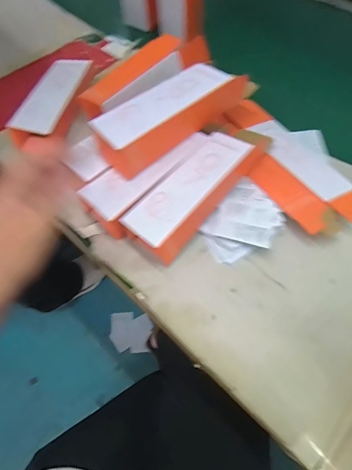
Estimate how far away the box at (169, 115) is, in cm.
44.2
